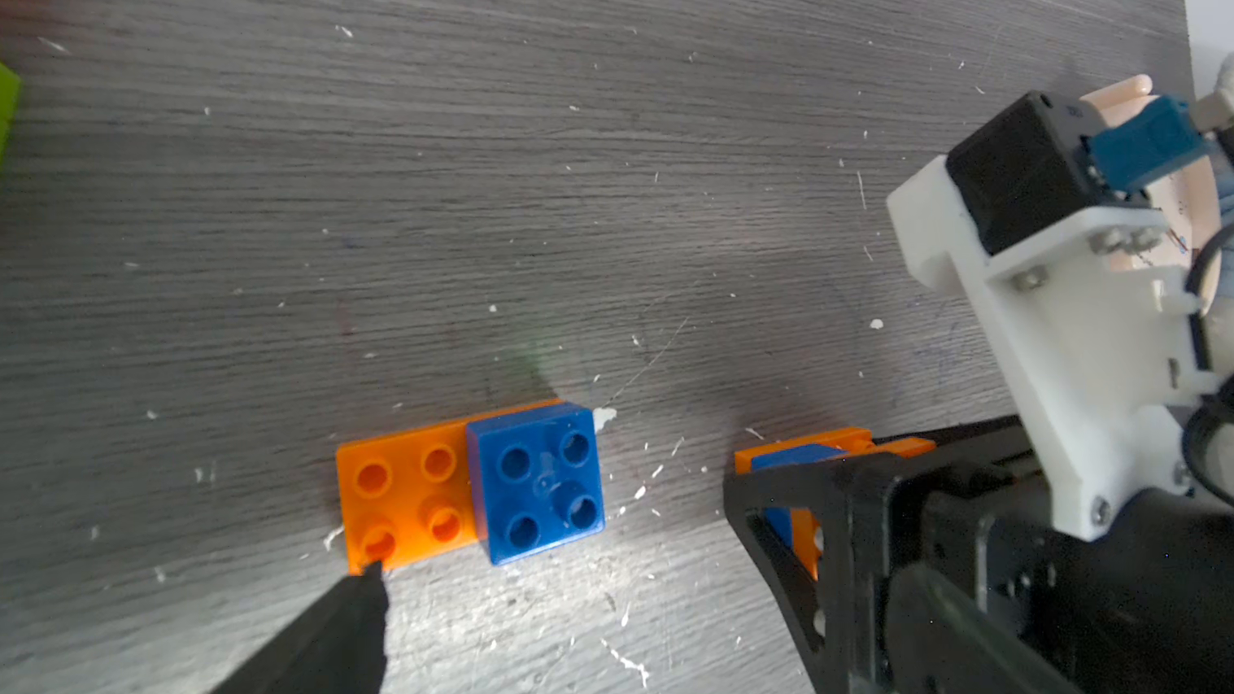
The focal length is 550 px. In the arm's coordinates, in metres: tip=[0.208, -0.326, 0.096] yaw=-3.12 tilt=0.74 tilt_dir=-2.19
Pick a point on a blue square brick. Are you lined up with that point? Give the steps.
Blue square brick: at (539, 484)
Spot straight below the gripper: (535, 534)
Error right in the image ≈ 0.001 m
Error up in the image ≈ 0.011 m
Image right, in the arm's axes = (cos(yaw), sin(yaw)) = (cos(-3.12), sin(-3.12)) = (-1.000, -0.022)
Image up, in the arm's axes = (-sin(yaw), cos(yaw)) = (0.022, -1.000)
Move = error right × image right + error up × image up = 0.001 × (-1.000, -0.022) + 0.011 × (0.022, -1.000) = (-0.001, -0.011) m
Target = tip + move = (0.208, -0.326) + (-0.001, -0.011) = (0.207, -0.337) m
Distance to move = √((-0.001)² + (-0.011)²) = 0.011 m
Lined up (within 0.02 m)? 0.011 < 0.02, so yes
